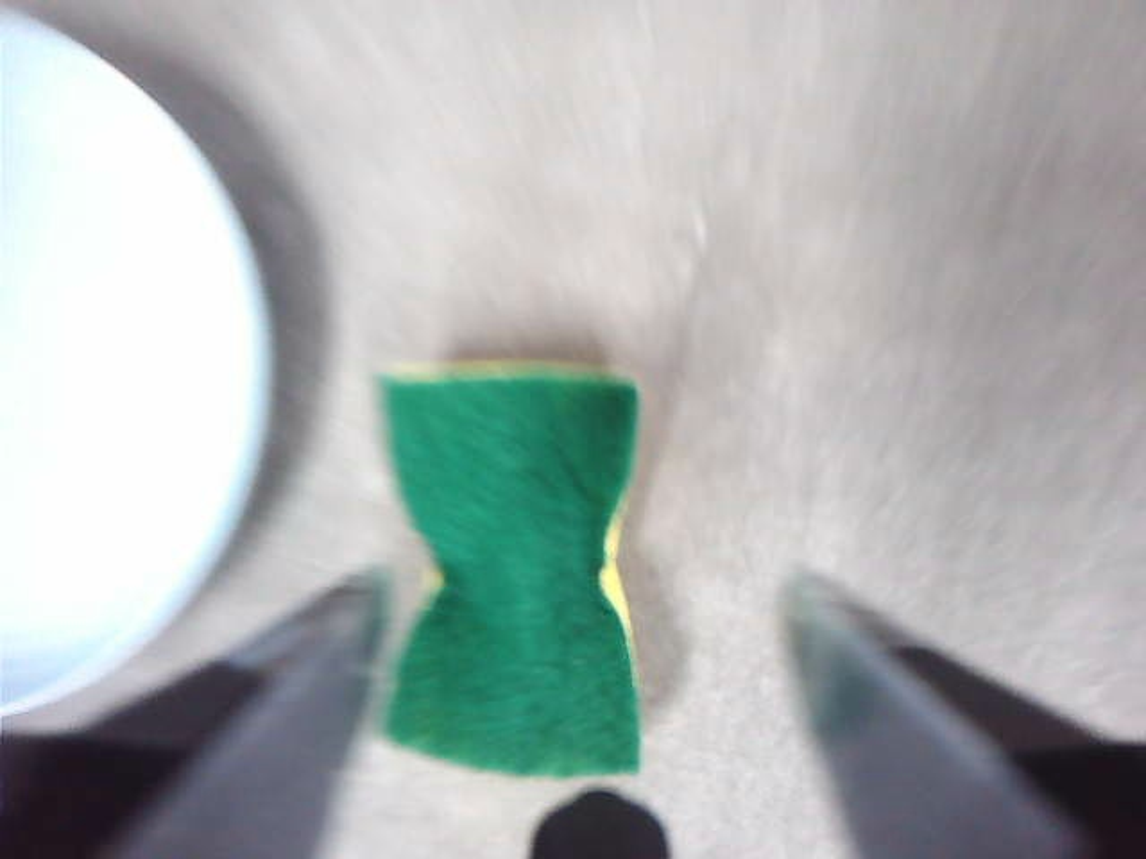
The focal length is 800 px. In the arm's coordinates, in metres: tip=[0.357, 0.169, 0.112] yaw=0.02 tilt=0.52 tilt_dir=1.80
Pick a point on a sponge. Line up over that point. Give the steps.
Sponge: pixel (511, 451)
Spot straight below the gripper: (616, 566)
Gap right in the picture ≈ -0.024 m
Gap up in the picture ≈ 0.027 m
Picture right, in the arm's axes = (cos(yaw), sin(yaw)) = (cos(0.02), sin(0.02)) = (1.000, 0.020)
Picture up, in the arm's axes = (-sin(yaw), cos(yaw)) = (-0.020, 1.000)
Move = gap right · picture right + gap up · picture up = -0.024 · (1.000, 0.020) + 0.027 · (-0.020, 1.000) = (-0.025, 0.027) m
Goal = tip + move = (0.357, 0.169) + (-0.025, 0.027) = (0.332, 0.196) m
Distance to move = √((-0.025)² + 0.027²) = 0.037 m
Already lined up (within 0.02 m)? 0.037 ≥ 0.02, so no
